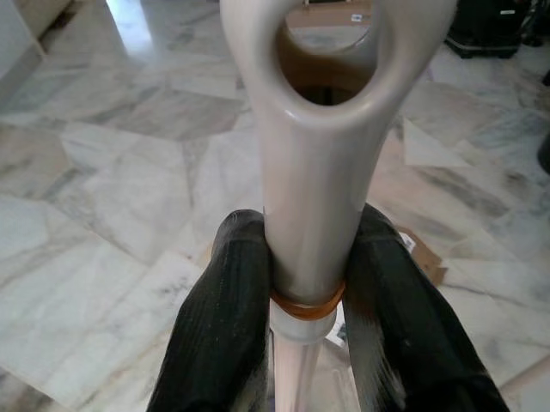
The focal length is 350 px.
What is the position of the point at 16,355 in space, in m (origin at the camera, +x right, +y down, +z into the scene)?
(-0.607, 0.357, 0.823)

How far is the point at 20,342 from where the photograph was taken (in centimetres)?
84.0

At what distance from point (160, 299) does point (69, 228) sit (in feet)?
1.263

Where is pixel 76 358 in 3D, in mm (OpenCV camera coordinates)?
(-464, 360, 812)

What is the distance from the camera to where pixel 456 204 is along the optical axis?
101.0 centimetres

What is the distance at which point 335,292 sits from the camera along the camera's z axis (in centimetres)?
8.9

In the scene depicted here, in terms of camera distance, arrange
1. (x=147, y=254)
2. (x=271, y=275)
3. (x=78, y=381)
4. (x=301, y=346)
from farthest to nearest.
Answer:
(x=147, y=254) > (x=78, y=381) > (x=301, y=346) > (x=271, y=275)

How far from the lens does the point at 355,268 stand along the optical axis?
7.8cm

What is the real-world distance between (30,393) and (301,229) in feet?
3.217

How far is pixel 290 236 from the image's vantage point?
73 millimetres

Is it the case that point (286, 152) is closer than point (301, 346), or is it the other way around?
point (286, 152)

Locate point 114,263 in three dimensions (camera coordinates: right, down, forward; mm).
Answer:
(-436, 163, 947)

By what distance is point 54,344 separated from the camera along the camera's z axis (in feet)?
2.732

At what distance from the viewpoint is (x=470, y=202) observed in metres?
1.010

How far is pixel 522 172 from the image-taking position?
1.075m

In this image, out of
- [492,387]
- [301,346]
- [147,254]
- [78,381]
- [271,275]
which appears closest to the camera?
[492,387]

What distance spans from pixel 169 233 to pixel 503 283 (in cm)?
88.8

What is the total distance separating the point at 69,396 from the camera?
0.766 metres

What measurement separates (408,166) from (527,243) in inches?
15.00

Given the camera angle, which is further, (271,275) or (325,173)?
(271,275)

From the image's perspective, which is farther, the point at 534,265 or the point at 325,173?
the point at 534,265

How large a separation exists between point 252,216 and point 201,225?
0.950 metres
